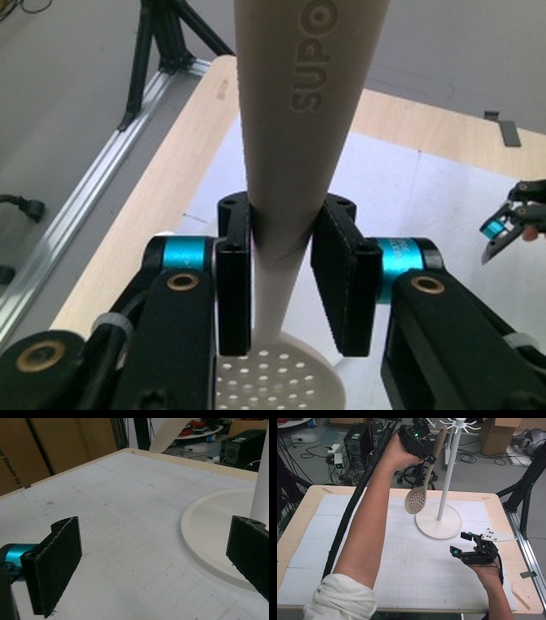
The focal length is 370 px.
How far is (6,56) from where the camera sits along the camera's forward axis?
1.452 m

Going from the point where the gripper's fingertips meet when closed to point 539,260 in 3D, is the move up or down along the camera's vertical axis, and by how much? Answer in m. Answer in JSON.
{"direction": "down", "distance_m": 0.056}

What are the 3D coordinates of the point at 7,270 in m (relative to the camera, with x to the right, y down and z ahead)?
(-0.779, 0.193, 1.029)

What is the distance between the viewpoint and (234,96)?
55.8cm

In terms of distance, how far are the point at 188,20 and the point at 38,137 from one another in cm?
67.6

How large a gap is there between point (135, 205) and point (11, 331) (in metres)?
0.825

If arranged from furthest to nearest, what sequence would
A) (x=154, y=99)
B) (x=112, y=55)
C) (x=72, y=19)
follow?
(x=72, y=19)
(x=112, y=55)
(x=154, y=99)

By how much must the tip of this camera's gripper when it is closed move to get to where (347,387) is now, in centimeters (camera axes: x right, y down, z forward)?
(7.2, 17.4, 26.0)

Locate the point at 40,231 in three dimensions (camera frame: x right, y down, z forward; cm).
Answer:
(-73.1, 8.3, 110.9)

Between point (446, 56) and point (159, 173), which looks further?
point (446, 56)

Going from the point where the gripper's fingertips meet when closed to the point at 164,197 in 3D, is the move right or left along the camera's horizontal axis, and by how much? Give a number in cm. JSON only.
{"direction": "left", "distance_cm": 14.5}

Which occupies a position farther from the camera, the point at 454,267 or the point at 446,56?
the point at 446,56

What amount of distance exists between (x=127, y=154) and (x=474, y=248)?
1122 millimetres

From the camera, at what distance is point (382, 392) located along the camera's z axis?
37.2cm

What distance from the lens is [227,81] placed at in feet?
1.884

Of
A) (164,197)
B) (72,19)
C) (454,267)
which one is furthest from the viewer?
(72,19)

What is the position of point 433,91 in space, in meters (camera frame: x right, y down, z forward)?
(0.597, -0.423, 1.418)

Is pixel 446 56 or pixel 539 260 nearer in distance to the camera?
pixel 539 260

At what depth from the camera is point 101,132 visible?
1.283 meters

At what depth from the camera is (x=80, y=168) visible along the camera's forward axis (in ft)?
3.988

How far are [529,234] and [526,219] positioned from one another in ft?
0.052

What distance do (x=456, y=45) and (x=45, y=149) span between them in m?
1.621

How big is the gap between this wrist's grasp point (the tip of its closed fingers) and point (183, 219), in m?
0.355

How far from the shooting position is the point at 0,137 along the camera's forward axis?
1.270 meters

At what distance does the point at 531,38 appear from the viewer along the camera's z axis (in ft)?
5.082

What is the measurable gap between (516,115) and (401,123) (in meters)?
1.093

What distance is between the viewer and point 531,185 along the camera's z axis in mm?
317
